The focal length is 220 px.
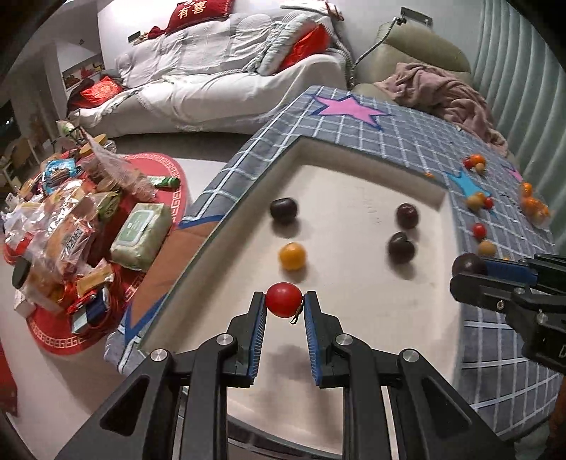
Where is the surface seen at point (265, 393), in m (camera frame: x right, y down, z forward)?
(-0.014, 0.103, 0.122)

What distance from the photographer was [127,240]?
355 millimetres

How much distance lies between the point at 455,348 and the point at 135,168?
71.1 centimetres

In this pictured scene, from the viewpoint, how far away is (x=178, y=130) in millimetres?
1184

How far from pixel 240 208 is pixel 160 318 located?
111mm

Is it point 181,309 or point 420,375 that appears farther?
point 181,309

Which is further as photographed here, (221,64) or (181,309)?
(221,64)

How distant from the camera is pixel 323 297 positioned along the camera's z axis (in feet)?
0.544

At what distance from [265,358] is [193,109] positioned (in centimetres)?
132.7

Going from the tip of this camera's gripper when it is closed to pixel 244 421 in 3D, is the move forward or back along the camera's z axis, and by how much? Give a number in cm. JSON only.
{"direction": "back", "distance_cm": 4.1}

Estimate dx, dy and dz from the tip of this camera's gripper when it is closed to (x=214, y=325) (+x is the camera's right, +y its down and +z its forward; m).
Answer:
(-0.053, 0.028, 0.020)

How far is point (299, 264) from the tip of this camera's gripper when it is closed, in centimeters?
4.5

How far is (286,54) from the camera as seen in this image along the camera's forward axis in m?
0.829

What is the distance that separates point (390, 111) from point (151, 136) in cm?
184.9

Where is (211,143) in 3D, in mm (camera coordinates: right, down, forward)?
(-497, -659, 1292)

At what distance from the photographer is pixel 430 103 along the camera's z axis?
68.9 cm

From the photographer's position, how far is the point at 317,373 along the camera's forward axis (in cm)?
6.7

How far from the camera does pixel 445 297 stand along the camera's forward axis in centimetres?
15.8

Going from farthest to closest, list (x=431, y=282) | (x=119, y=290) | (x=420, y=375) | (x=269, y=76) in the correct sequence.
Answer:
1. (x=269, y=76)
2. (x=119, y=290)
3. (x=431, y=282)
4. (x=420, y=375)

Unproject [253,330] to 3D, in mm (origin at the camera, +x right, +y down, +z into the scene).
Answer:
(-14, 37, 87)

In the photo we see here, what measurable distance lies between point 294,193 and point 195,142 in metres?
1.404

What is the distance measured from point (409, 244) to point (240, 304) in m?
0.150

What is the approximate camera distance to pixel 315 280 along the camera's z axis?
17.4 cm

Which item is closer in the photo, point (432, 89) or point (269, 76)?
point (432, 89)

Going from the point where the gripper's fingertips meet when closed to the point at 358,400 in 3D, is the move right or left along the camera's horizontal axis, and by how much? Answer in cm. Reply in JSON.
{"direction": "right", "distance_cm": 2.2}

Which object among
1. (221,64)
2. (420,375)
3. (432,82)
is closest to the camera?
(420,375)

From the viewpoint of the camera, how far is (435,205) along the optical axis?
0.767 ft
